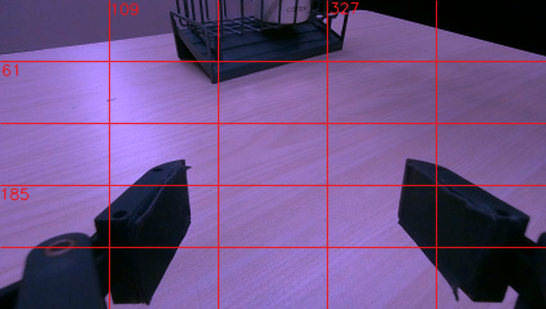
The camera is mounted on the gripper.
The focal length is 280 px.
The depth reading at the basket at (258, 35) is 0.387 m.
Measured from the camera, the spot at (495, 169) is 0.226 m away.
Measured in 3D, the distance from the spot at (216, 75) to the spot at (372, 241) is 0.246 m.
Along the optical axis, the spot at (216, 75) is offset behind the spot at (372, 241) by 0.156 m.
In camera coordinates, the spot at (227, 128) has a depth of 0.255 m.
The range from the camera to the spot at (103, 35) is 1.241 m.
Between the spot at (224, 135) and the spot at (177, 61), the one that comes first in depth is the spot at (224, 135).
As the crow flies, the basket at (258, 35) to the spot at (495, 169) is 0.313 m.
